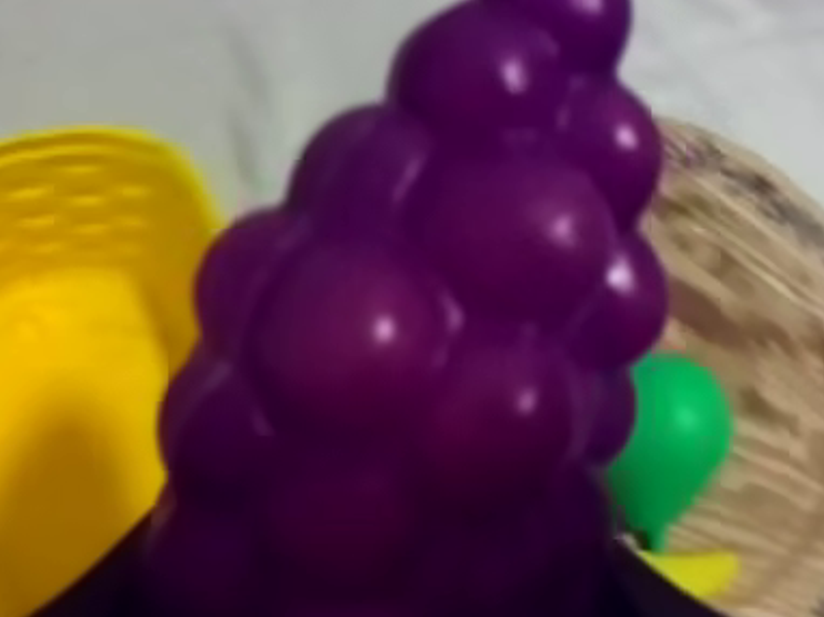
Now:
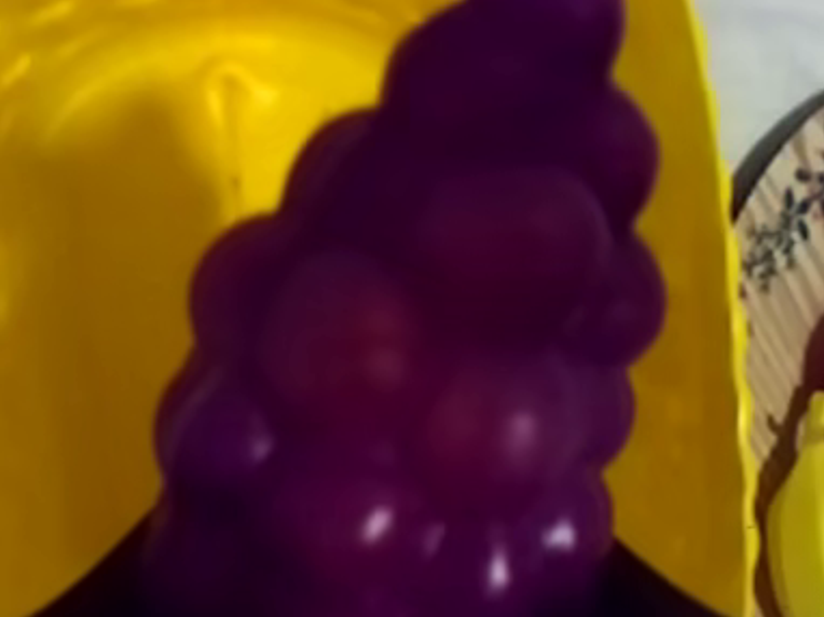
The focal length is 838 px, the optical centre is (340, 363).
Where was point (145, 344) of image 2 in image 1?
[17, 488]
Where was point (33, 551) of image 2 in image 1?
out of view
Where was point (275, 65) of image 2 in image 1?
[57, 300]
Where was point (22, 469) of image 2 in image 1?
out of view
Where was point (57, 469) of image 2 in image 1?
out of view
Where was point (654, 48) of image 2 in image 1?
[203, 222]
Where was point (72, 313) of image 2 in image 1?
out of view
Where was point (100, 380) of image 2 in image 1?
out of view
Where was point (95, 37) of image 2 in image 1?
out of view
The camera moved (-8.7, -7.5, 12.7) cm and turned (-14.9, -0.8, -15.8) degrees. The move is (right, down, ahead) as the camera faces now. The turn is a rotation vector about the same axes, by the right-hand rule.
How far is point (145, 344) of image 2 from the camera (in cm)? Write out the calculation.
In image 1: (17, 488)
Lens distortion: too large to triangulate
Estimated depth ≈ 25.0 cm
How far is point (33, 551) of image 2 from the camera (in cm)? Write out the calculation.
In image 1: out of view, so can't triangulate
Estimated depth ≈ 22.1 cm
